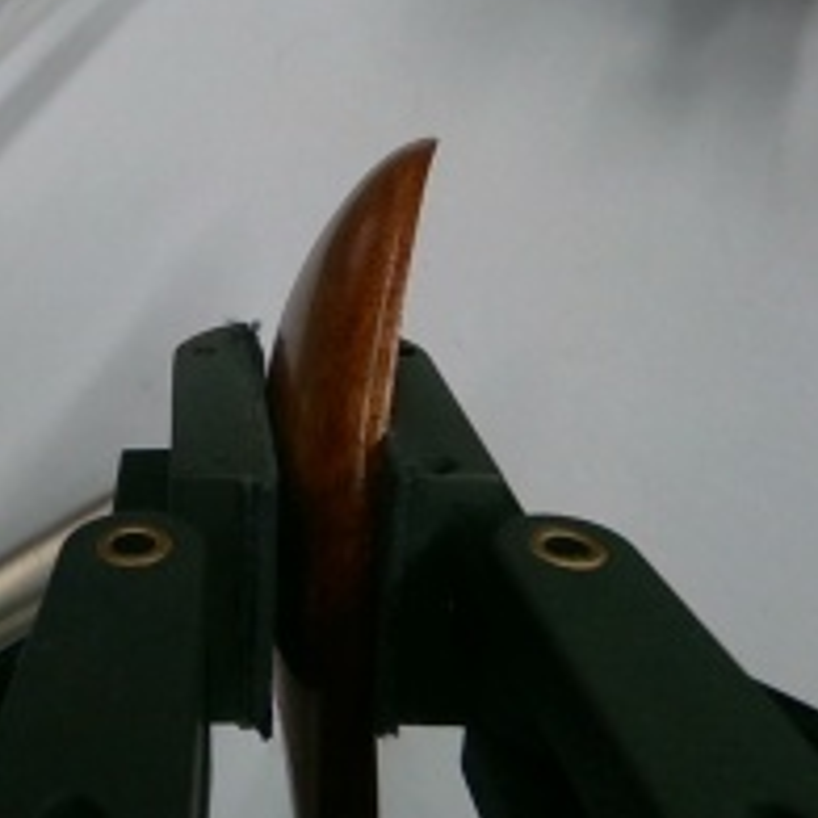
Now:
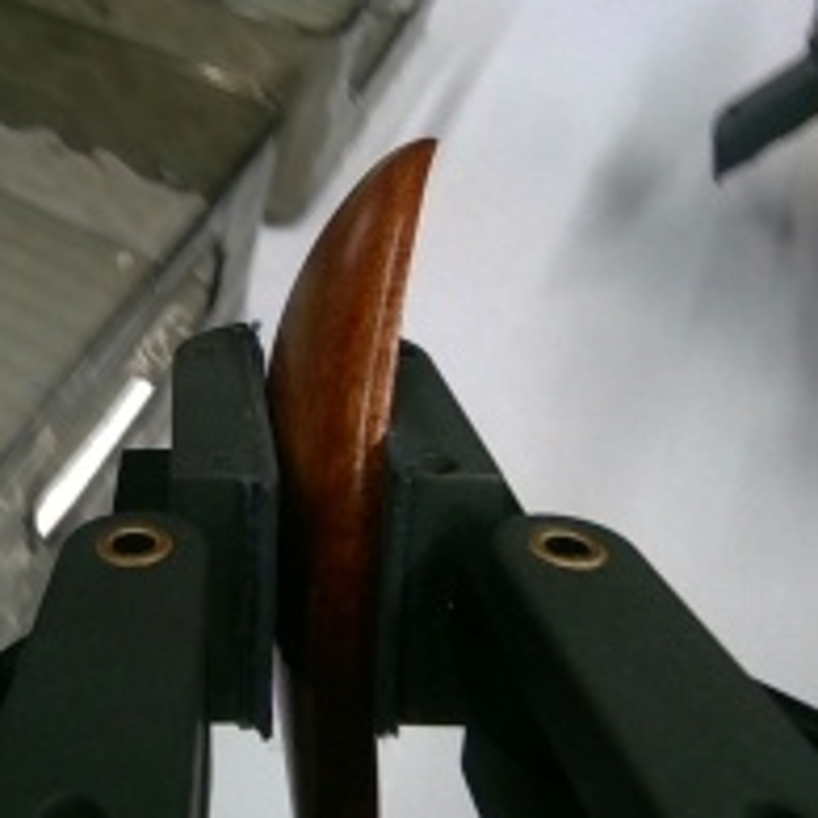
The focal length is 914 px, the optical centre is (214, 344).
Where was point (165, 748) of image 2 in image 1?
on the gripper
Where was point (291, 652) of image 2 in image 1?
on the gripper
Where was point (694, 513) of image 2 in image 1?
[538, 130]
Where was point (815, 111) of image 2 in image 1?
out of view
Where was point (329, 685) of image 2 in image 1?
on the gripper
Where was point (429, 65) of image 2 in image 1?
out of view
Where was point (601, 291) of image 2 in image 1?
out of view
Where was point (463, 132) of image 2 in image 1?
out of view
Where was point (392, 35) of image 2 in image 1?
out of view
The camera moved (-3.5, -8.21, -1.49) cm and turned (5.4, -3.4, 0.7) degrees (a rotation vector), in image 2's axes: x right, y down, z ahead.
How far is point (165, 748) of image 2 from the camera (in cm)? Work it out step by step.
In image 1: it moves with the camera, so can't triangulate
Depth ≈ 5.2 cm
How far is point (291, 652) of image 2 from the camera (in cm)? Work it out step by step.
In image 1: it moves with the camera, so can't triangulate
Depth ≈ 8.2 cm
